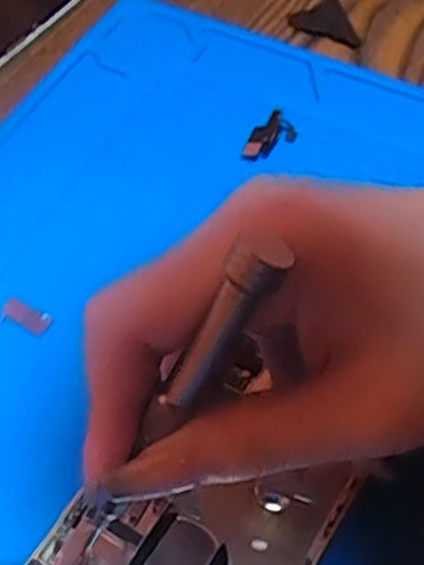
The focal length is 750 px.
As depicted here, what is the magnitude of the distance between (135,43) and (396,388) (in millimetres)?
225

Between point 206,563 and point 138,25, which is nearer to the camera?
point 206,563

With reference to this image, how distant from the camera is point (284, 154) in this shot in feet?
0.97

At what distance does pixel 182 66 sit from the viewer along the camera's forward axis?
32.5 centimetres

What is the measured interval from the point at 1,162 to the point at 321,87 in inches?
5.24

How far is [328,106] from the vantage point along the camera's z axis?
1.028 ft

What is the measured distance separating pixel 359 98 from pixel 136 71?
3.60 inches

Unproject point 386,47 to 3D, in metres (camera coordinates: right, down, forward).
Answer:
(0.074, -0.099, 0.342)

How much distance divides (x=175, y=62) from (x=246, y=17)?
0.168 ft

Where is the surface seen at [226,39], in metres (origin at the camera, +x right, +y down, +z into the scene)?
(0.006, -0.102, 0.335)

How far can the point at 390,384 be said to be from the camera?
154mm

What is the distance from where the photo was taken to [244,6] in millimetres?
359

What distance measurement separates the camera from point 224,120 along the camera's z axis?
1.010ft

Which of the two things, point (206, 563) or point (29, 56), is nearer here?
point (206, 563)

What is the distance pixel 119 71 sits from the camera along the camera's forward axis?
321 mm

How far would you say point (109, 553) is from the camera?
19.4 cm

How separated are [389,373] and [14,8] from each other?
264mm

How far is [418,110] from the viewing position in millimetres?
314

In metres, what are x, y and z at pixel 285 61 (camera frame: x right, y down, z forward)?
(0.030, -0.091, 0.328)

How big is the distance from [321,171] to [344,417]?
16.3 centimetres
